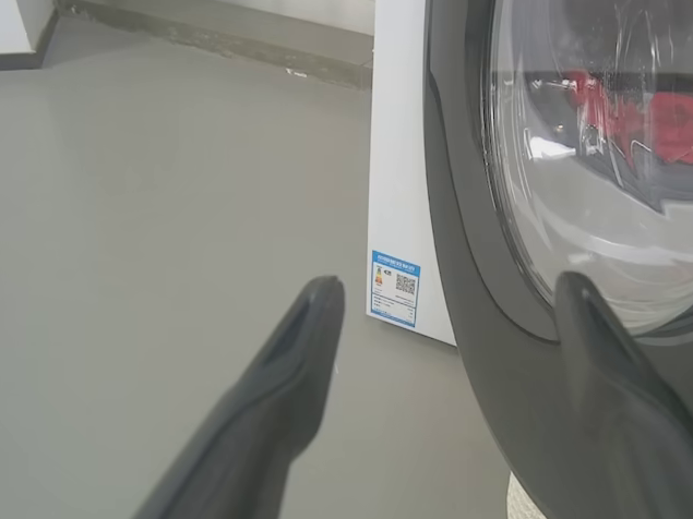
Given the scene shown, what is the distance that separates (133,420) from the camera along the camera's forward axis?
0.669 m

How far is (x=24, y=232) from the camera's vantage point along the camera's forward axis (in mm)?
948

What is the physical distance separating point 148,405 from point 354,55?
91.1 cm

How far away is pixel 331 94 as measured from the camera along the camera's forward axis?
1332 mm

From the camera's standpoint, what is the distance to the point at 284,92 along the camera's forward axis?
133.4 centimetres

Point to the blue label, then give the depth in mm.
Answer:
(394, 287), 686 mm

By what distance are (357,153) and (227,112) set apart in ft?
1.155

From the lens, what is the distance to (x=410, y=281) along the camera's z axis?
2.182 ft

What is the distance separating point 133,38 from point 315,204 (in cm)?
100.0

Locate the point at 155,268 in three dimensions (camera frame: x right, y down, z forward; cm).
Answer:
(-28.0, 1.1, 86.6)

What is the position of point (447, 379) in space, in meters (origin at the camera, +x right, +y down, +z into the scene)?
(0.130, 0.154, 0.684)

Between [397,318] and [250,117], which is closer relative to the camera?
[397,318]

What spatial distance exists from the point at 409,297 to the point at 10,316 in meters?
0.541

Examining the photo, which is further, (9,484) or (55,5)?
(55,5)

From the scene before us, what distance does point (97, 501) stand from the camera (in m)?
0.597

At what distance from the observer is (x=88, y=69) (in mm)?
1464

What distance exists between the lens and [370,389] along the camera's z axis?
68.2 centimetres

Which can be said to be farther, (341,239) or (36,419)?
(341,239)
